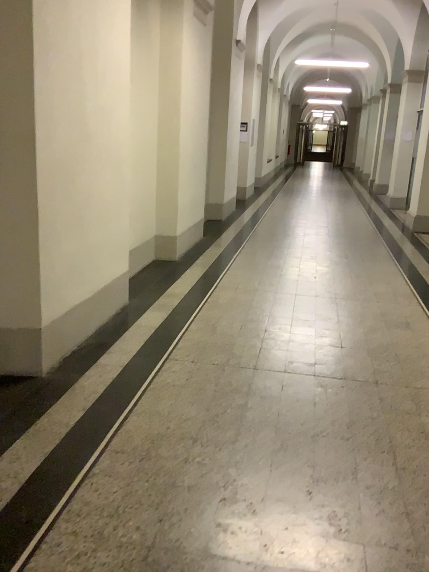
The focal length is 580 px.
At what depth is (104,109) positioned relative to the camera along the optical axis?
4297 mm

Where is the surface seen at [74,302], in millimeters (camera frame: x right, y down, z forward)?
(-989, 114, 4121)

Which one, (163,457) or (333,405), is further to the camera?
(333,405)

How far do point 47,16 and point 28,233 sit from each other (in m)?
1.24

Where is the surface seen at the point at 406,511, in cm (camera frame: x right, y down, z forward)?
(82, 97, 246)

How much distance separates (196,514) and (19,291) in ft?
5.77

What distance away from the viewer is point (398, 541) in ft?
7.46

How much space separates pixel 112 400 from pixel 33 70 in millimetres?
1896

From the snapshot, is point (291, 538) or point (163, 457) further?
point (163, 457)

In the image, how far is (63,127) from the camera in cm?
365

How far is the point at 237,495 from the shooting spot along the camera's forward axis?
252 cm

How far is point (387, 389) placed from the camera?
3.68 m

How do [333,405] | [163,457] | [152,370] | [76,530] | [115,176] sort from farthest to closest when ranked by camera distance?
[115,176]
[152,370]
[333,405]
[163,457]
[76,530]

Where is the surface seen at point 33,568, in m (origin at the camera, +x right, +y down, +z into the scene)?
(-0.63, 0.99, 2.05)

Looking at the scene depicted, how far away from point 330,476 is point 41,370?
1.91 m

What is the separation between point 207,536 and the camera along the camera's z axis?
2256 millimetres

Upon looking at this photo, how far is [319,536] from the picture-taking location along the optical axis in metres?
2.28

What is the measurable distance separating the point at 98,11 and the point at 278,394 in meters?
2.84

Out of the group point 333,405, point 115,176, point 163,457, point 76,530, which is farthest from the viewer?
point 115,176

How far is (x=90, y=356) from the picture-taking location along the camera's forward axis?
156 inches

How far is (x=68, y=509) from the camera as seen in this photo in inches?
93.4

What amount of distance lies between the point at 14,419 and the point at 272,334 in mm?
2117
